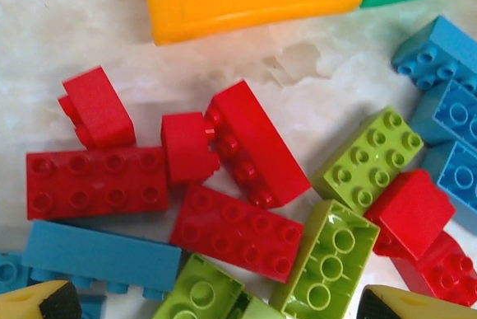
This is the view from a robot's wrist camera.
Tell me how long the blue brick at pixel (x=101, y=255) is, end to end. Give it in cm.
Roughly 6.4cm

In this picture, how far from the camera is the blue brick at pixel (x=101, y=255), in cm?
Roughly 13.8cm

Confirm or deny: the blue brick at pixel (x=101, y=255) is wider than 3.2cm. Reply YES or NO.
NO

